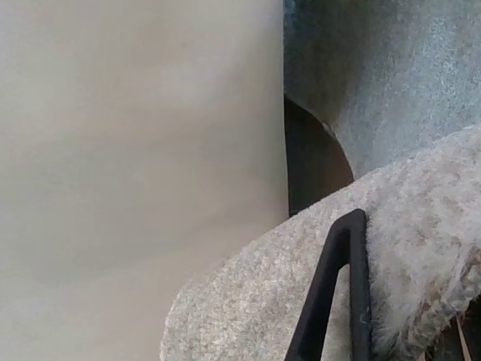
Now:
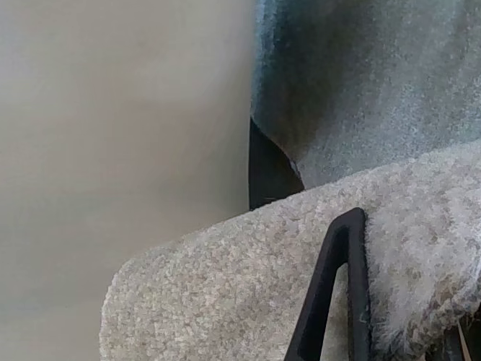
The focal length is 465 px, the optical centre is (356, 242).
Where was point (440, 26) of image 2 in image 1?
out of view
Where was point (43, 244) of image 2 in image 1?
[96, 201]
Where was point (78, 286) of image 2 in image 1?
[133, 246]
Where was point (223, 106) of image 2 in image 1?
[255, 47]
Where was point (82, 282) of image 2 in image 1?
[136, 241]
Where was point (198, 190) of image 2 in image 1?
[238, 140]
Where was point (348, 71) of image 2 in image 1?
[374, 15]
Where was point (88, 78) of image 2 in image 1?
[124, 21]
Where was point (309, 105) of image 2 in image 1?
[336, 60]
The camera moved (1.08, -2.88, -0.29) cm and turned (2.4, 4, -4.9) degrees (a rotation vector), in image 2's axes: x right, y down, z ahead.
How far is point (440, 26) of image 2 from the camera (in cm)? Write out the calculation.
Match in image 1: out of view, so can't triangulate
Depth by eye ≈ 33.2 cm
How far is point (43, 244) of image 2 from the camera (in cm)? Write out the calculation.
Match in image 1: (96, 201)
Lens distortion: small
Without the rotation = (96, 201) rotated by (-2.4, -4, 4.9) degrees = (57, 195)
Parallax in y = 195 − 244 = -49 px
Pixels from centre = 195 − 242 = -47 px
Depth = (focal length × move down − pixels from centre × move ahead) ÷ parallax = (465 × (-2.88) − (-47) × (-0.29)) ÷ (-49) = (-1339.2 − 13.63) ÷ (-49) = -1352.83 ÷ (-49) = 27.6 cm
